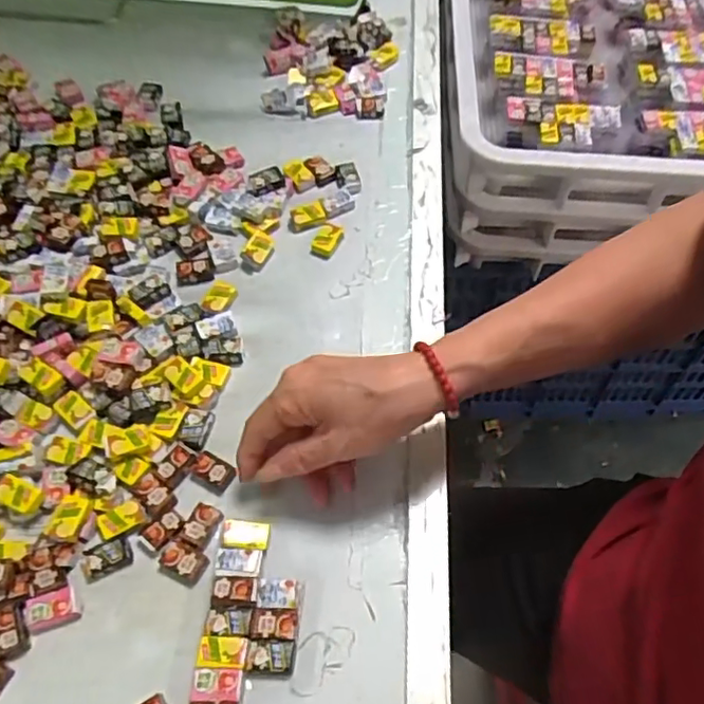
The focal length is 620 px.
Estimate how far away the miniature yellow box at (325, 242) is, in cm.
47.8
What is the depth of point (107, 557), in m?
0.36
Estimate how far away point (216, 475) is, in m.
0.39
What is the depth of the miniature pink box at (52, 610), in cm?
35.2
